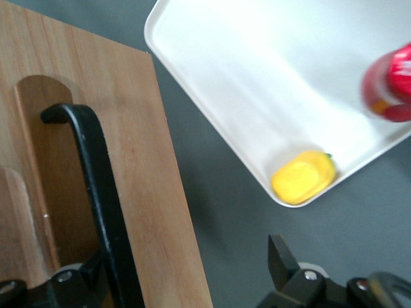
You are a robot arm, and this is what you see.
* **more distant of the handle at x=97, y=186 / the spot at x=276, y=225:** the spot at x=276, y=225
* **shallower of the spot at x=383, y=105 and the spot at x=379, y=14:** the spot at x=383, y=105
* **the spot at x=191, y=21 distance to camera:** 38.3 cm
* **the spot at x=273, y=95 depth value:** 33.6 cm
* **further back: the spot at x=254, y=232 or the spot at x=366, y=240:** the spot at x=254, y=232
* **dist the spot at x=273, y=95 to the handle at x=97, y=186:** 28.0 cm
